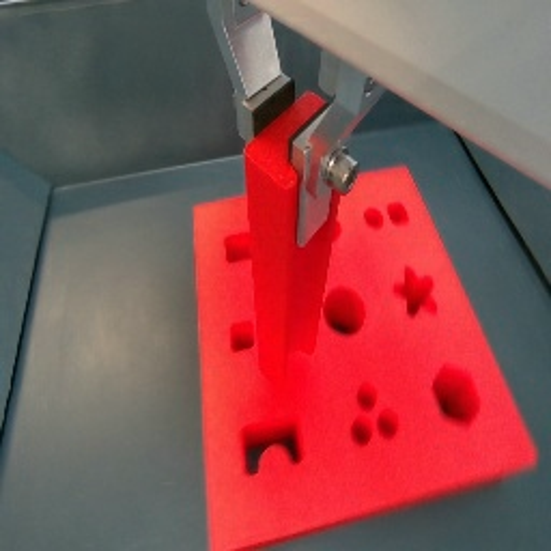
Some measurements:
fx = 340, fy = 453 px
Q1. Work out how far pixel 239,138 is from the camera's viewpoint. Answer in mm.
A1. Maybe 430 millimeters.

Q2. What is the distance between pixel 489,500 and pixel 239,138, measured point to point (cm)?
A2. About 37.9 centimeters.

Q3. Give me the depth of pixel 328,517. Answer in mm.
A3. 217 millimeters.

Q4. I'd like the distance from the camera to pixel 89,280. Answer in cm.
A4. About 35.6 centimeters.

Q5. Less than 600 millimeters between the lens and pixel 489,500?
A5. Yes.

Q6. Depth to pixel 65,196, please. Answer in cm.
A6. Depth: 41.1 centimeters.

